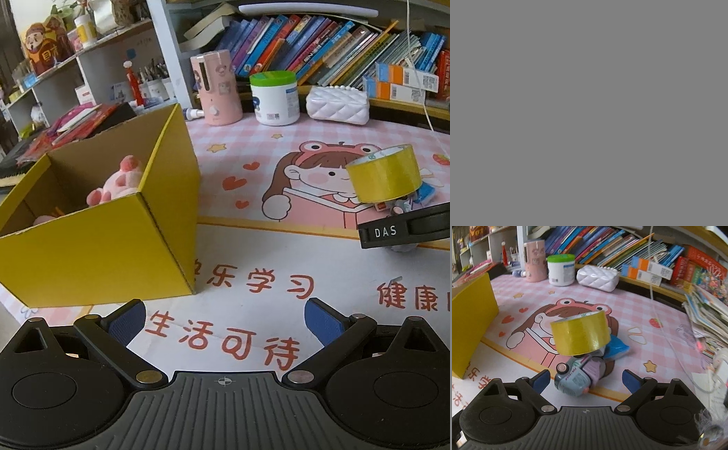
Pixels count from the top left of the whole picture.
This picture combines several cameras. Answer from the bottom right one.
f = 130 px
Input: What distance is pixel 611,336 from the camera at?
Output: 20.5 centimetres
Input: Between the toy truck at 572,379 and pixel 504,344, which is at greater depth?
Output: pixel 504,344
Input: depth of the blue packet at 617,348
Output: 19.3 centimetres
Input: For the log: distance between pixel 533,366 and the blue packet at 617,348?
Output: 13.2 centimetres
